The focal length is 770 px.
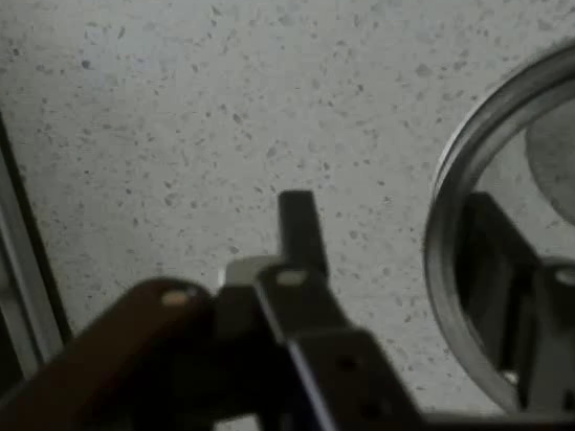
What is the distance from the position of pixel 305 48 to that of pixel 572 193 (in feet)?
0.302

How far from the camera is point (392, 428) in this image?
0.287 feet

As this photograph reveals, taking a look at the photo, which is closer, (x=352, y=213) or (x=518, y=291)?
(x=518, y=291)

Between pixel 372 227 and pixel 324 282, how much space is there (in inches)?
5.42

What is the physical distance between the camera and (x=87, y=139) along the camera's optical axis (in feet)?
0.980

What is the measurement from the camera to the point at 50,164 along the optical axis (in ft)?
1.025

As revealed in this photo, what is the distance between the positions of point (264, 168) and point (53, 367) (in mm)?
175

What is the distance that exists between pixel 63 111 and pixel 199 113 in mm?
62

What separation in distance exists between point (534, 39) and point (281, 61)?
3.11 inches

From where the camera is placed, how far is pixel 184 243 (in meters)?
0.301

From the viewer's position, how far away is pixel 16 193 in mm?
328

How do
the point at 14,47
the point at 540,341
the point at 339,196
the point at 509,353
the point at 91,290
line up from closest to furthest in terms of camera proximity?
the point at 540,341, the point at 509,353, the point at 339,196, the point at 14,47, the point at 91,290

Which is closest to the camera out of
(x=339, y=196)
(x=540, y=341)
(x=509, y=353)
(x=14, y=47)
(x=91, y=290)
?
(x=540, y=341)

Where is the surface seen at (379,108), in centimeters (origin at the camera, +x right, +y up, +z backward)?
(2.9, 3.4, -24.5)

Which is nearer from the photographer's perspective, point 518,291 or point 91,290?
point 518,291

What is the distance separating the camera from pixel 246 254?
0.954ft

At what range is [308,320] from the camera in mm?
115

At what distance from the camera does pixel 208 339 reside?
11.8 cm

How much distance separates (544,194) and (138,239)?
0.156 metres

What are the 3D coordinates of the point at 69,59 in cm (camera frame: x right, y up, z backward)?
(-8.3, 6.0, -28.6)

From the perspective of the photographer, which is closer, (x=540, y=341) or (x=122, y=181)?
(x=540, y=341)

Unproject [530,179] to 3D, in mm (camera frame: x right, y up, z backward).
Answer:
(72, 11, -234)

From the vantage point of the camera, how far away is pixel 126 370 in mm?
102
